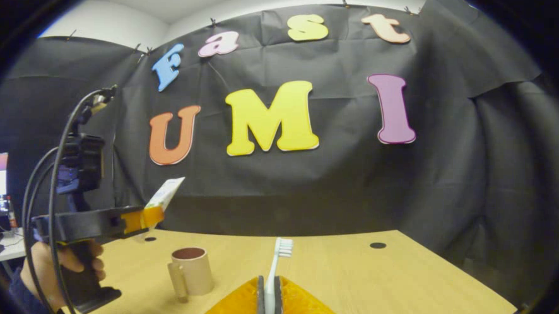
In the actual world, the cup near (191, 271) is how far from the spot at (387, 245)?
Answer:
573mm.
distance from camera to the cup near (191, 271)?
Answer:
289mm.
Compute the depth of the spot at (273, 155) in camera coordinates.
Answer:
760mm.
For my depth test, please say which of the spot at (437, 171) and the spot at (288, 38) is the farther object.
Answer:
The spot at (288, 38).
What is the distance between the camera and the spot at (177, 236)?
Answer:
731mm.
